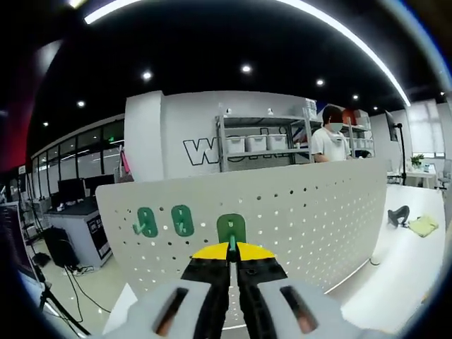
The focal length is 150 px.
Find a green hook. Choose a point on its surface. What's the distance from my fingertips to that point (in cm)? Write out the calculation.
Where the fingertips would meet: pixel (226, 230), depth ≈ 12.4 cm
Green hook: pixel (231, 229), depth ≈ 12.1 cm
Ahead = object depth − fingertip depth = 12.1 − 12.4 = -0.3 cm
Right of the fingertips ≈ 0.4 cm
Down from the fingertips ≈ -0.2 cm
Distance = √(ahead² + right² + down²) = √((-0.3)² + 0.4² + (-0.2)²) = 0.5 cm
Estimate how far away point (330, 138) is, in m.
1.21
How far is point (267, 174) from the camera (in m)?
0.20
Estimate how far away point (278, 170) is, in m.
0.20
